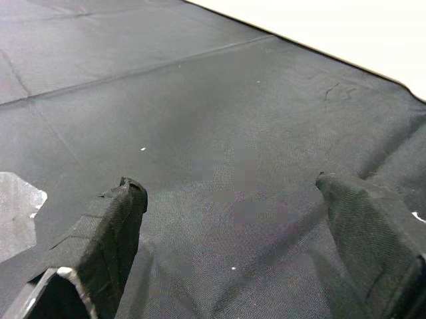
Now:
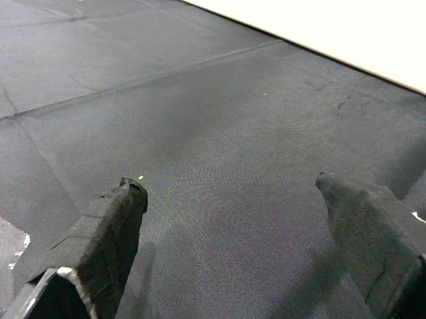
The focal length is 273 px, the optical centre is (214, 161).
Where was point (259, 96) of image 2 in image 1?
[253, 83]
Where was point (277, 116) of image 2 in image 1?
[269, 101]
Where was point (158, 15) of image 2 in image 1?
[159, 12]
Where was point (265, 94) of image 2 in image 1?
[258, 82]
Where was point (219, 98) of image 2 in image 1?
[215, 85]
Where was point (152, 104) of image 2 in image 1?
[153, 90]
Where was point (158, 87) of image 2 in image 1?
[159, 75]
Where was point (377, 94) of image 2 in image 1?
[363, 82]
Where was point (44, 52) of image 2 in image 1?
[52, 44]
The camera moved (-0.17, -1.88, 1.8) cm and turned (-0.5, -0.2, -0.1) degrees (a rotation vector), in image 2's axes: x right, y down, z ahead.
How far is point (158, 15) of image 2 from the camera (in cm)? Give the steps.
Match in image 1: (159, 12)
Lens distortion: small
With the camera's turn undone = (159, 12) rotated by (0.5, 0.2, 0.1) degrees = (160, 9)
Disparity in y = 9 - 15 = -6 px, too small to triangulate
Depth ≈ 37.9 cm
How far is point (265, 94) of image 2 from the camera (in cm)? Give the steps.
Match in image 1: (258, 82)
Lens distortion: small
With the camera's turn undone = (258, 82) rotated by (0.5, 0.2, 0.1) degrees = (259, 79)
Disparity in y = 79 - 94 = -15 px
Pixels from centre = 79 - 161 = -82 px
Depth = (focal length · move down - pixels from centre · move ahead) / disparity = (273 · (-1.88) - (-82) · 1.8) / (-15) = (-513.24 - (-147.6)) / (-15) = -365.64 / (-15) = 24.4 cm
